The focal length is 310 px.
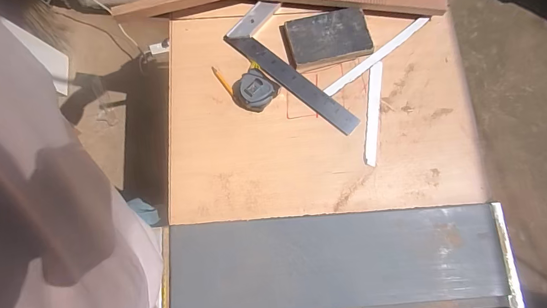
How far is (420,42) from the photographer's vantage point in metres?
0.616

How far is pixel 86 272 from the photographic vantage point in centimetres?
25.9

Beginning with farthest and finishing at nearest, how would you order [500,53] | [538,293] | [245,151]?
[500,53], [538,293], [245,151]

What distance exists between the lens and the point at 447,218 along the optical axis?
0.542 metres

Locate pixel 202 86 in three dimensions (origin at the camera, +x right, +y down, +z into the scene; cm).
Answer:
(-13.4, -12.8, 59.6)

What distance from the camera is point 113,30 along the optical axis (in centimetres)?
150.8

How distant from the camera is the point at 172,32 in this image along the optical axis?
63.0 centimetres

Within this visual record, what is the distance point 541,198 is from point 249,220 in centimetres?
153.5

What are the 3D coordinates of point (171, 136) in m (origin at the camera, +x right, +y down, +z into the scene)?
(-0.189, -0.032, 0.581)

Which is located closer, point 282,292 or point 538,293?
point 282,292

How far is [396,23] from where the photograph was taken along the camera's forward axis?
24.78 inches

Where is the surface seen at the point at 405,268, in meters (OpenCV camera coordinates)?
(0.218, 0.190, 0.522)

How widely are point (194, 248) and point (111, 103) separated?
1.107 metres

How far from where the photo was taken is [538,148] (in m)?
1.480

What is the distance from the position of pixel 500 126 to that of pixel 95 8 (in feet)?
6.582

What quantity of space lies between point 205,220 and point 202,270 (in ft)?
0.271

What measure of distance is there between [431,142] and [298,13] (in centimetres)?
35.9

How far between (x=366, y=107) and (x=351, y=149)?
0.086 metres

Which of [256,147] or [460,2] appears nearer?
[256,147]

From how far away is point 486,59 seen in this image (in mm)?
1586

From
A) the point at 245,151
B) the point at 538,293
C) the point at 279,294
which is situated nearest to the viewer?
the point at 279,294

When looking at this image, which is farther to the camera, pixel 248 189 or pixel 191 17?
pixel 191 17

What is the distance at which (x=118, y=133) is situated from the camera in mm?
1409
